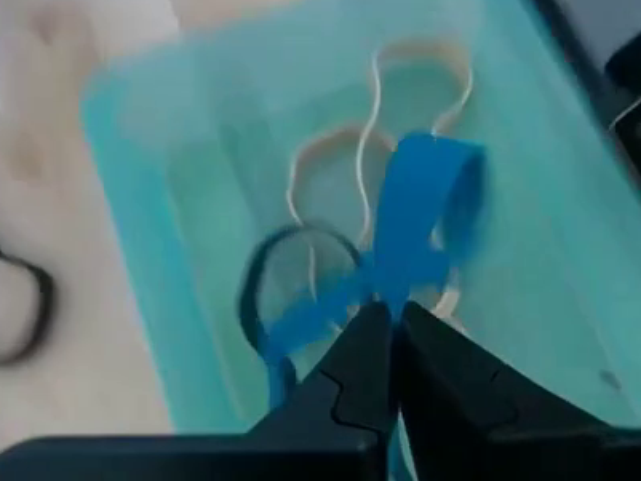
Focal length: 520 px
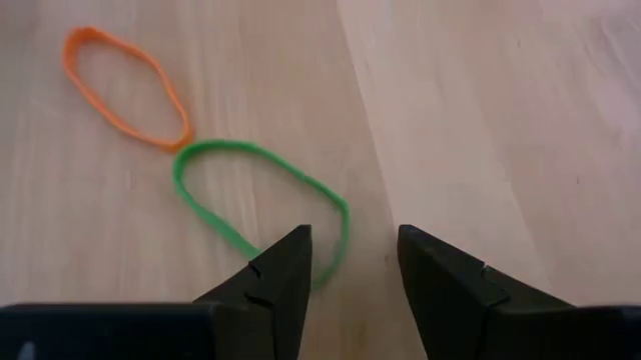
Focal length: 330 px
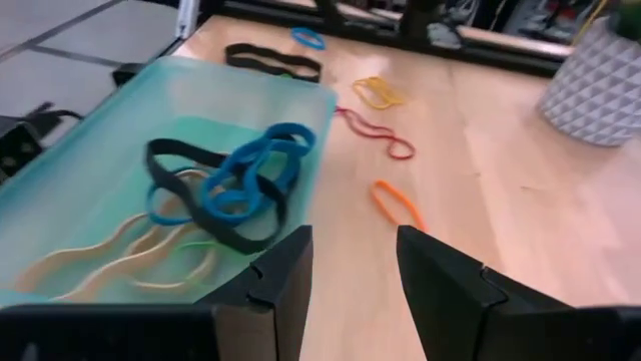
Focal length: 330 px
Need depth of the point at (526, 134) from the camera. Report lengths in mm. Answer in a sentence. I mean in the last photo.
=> The distance from the camera to the point at (526, 134) comes out to 441 mm.
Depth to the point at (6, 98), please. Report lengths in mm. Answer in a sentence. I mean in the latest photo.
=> The point at (6, 98) is at a depth of 1533 mm.
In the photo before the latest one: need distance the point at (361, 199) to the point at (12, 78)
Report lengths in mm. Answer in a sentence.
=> The Euclidean distance from the point at (361, 199) to the point at (12, 78) measures 161 mm.
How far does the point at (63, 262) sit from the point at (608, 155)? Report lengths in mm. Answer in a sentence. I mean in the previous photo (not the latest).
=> The point at (608, 155) and the point at (63, 262) are 207 mm apart.
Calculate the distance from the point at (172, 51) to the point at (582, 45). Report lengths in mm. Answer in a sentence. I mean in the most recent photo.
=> A string stretched from the point at (172, 51) to the point at (582, 45) would measure 560 mm.
